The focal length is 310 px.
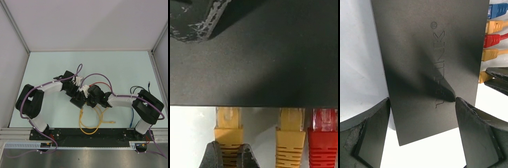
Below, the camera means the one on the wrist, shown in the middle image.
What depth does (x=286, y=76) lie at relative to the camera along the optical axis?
0.129m

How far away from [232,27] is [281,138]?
0.054 meters

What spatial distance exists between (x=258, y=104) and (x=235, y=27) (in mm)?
33

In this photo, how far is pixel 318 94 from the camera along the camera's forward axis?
0.129m

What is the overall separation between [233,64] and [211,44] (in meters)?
0.012

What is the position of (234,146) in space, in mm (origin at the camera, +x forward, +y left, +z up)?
(137, 9, -28)

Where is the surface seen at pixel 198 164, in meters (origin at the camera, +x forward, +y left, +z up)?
(0.158, 0.029, -0.042)

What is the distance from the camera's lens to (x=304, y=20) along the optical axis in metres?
0.128

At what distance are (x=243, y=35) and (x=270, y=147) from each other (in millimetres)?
60

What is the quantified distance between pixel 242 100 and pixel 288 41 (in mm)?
31

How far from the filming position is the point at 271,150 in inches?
6.18

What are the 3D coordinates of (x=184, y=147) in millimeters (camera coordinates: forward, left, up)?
(158, 36, -33)

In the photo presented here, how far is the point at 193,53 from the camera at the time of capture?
130 mm

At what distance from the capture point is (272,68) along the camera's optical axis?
0.422 ft

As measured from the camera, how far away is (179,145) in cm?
15.8

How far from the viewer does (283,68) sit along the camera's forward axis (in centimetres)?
12.9

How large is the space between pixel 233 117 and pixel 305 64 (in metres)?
0.039

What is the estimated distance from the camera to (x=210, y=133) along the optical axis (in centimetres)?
15.7
